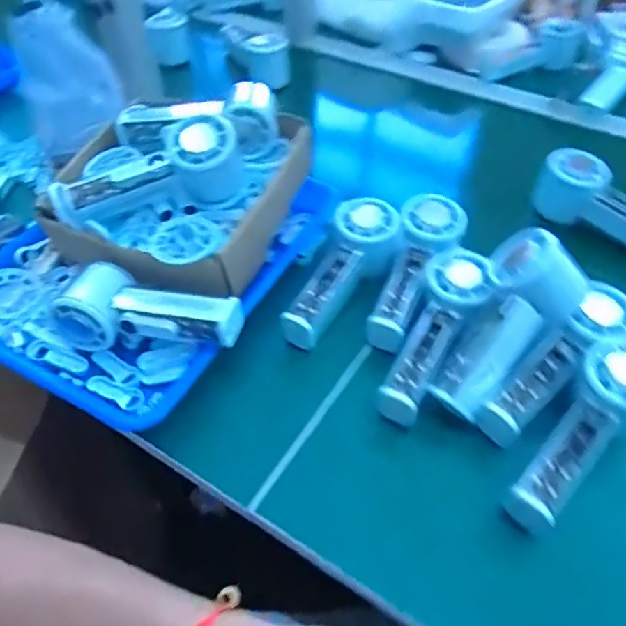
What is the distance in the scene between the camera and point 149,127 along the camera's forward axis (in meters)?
0.544

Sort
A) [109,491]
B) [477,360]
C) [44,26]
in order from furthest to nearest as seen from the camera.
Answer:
[109,491] → [44,26] → [477,360]

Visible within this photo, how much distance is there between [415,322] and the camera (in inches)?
18.25

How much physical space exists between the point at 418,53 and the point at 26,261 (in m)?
0.622

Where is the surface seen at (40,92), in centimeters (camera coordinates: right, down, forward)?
(-37.0, -29.9, 75.1)

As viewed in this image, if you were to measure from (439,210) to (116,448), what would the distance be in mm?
514

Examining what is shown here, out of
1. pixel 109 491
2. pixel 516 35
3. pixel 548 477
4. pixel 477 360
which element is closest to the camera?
pixel 548 477

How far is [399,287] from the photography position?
1.604 feet

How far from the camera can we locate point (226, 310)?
1.451 feet

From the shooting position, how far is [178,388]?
438mm

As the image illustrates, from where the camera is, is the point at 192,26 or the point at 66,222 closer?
the point at 66,222

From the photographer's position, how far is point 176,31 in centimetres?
83.5

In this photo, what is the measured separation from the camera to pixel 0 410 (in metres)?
0.764

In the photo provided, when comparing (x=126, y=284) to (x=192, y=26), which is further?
(x=192, y=26)

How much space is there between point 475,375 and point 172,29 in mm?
708

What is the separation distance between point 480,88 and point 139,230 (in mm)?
519

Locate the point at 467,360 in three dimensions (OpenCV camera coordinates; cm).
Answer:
(12.0, 3.7, 43.2)

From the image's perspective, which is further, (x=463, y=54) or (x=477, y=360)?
(x=463, y=54)

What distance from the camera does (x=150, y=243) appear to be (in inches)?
18.72

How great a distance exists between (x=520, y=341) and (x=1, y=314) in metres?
0.451

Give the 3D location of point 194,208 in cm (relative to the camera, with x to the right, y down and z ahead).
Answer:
(-10.7, -9.4, 50.2)

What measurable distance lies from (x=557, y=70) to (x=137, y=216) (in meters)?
0.630

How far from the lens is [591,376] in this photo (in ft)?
1.326
